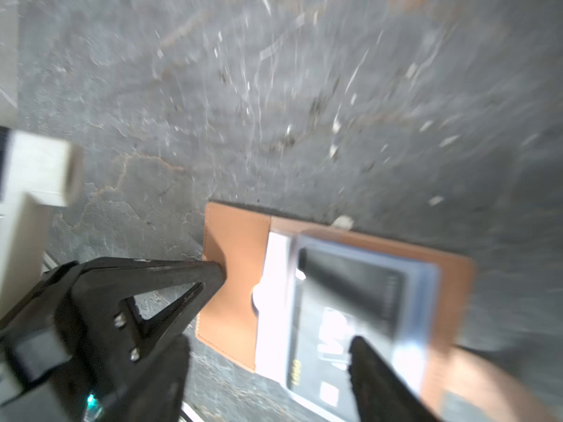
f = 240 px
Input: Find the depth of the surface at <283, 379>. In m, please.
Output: Approximately 0.149m.
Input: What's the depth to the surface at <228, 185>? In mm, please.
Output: The surface at <228, 185> sits about 169mm away.
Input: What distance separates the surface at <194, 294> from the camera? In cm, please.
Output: 15.7cm.
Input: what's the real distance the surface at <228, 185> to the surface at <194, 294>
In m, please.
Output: approx 0.074m
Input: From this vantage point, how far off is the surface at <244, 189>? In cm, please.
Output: I'd say 16.3cm.
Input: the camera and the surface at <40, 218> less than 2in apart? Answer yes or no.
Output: no
